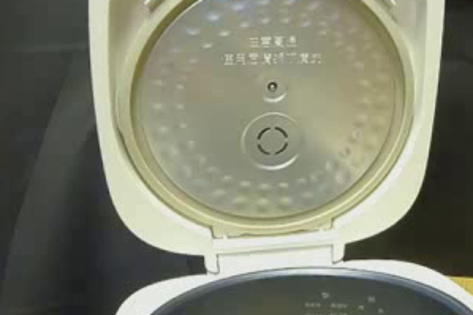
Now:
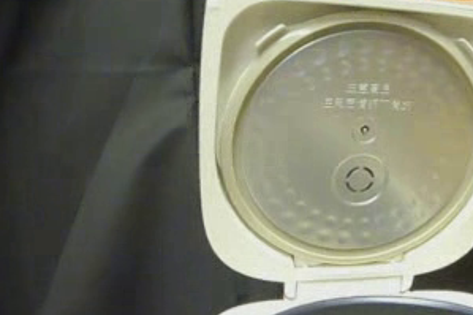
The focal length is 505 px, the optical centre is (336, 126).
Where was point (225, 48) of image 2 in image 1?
[113, 9]
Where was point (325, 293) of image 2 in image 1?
[247, 266]
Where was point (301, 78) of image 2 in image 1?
[197, 35]
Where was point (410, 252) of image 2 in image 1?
[338, 218]
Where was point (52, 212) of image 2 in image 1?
out of view
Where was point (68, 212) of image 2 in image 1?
[15, 198]
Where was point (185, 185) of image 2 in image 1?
hidden
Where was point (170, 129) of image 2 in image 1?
hidden
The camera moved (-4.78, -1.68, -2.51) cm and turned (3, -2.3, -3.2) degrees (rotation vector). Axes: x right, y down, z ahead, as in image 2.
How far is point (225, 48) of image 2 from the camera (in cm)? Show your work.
In image 1: (113, 9)
Lens distortion: too large to triangulate
Depth ≈ 31.2 cm
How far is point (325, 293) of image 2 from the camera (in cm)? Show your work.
In image 1: (247, 266)
Lens distortion: too large to triangulate
Depth ≈ 37.4 cm
